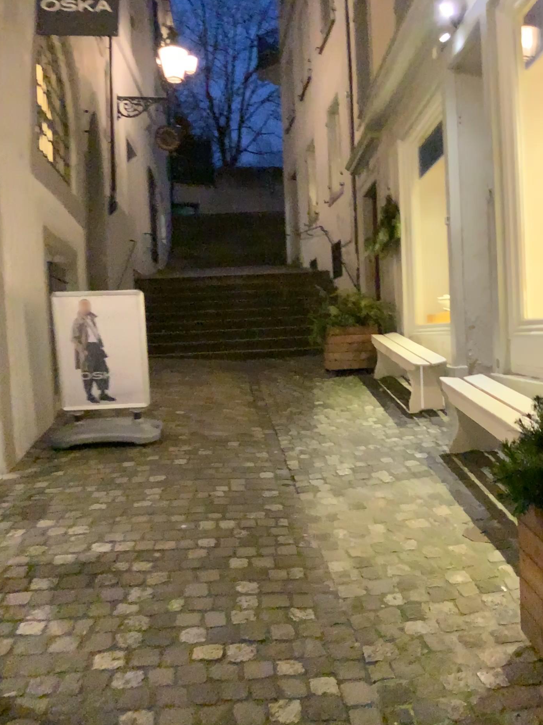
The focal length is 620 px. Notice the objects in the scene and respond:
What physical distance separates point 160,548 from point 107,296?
2.29 metres

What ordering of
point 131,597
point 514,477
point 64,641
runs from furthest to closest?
point 131,597 → point 64,641 → point 514,477

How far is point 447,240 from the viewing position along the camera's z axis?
16.3 feet

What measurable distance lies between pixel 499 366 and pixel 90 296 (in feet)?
9.43

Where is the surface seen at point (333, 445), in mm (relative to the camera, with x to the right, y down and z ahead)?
(434, 586, 4388)

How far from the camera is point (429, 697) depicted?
1833 millimetres

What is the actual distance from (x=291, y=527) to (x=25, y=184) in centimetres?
323

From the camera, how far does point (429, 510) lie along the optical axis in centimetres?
311

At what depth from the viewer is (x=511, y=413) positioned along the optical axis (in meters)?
3.09

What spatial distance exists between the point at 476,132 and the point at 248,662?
13.2 ft

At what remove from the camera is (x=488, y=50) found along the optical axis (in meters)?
3.89

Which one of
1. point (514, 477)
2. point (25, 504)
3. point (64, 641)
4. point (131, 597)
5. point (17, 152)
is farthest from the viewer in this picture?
point (17, 152)

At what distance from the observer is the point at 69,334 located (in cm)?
457

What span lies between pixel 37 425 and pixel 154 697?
2924mm

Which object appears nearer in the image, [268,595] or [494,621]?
[494,621]

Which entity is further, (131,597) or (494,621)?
(131,597)

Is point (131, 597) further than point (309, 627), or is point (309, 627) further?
point (131, 597)

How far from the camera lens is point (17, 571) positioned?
263 centimetres

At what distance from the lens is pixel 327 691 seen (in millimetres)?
1889

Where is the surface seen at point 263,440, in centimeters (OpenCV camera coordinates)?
(-6, 58, 465)

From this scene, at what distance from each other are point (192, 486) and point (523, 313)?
7.32ft

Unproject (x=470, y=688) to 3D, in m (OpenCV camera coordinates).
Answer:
(0.59, 0.96, 1.84)

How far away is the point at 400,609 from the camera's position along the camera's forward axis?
7.47 feet
